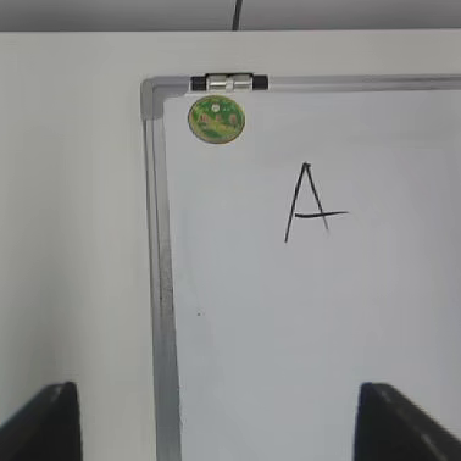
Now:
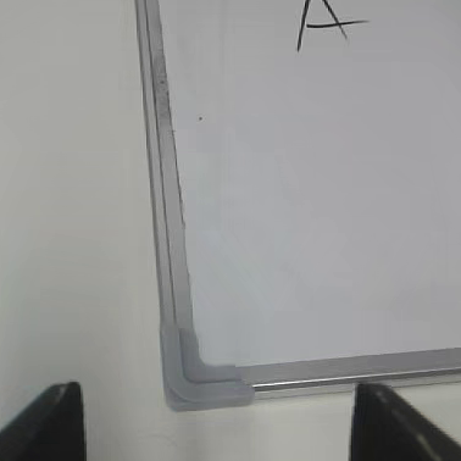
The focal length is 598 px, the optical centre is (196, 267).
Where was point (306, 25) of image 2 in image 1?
[295, 214]
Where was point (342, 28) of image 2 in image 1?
[325, 219]
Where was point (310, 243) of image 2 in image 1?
[282, 446]
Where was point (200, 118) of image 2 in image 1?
[198, 314]
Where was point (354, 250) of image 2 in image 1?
[317, 455]
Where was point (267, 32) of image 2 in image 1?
[260, 221]
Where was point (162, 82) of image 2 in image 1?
[167, 274]
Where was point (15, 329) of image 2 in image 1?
out of view
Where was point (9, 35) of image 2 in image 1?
[34, 216]
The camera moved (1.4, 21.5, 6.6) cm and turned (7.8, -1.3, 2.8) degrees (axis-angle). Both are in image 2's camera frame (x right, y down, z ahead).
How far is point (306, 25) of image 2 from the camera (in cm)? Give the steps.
Match in image 1: (295, 214)
Lens distortion: small
With the camera's turn undone = (295, 214) rotated by (-7.8, 1.3, -2.8) degrees = (308, 290)
Shift in y = 290 − 25 = 265 px
Pixels from centre = 290 − 267 = 23 px
Depth = (focal length × move down − pixels from centre × move ahead) ÷ shift = (598 × 21.5 − 23 × 6.6) ÷ 265 = (12857 − 151.8) ÷ 265 = 12705.2 ÷ 265 = 47.9 cm
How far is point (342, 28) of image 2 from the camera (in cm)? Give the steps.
Match in image 1: (325, 219)
Lens distortion: small
With the camera's turn undone = (325, 219) rotated by (-7.8, 1.3, -2.8) degrees = (338, 294)
Shift in y = 294 − 28 = 266 px
Pixels from centre = 294 − 267 = 27 px
Depth = (focal length × move down − pixels from centre × move ahead) ÷ shift = (598 × 21.5 − 27 × 6.6) ÷ 266 = (12857 − 178.2) ÷ 266 = 12678.8 ÷ 266 = 47.7 cm
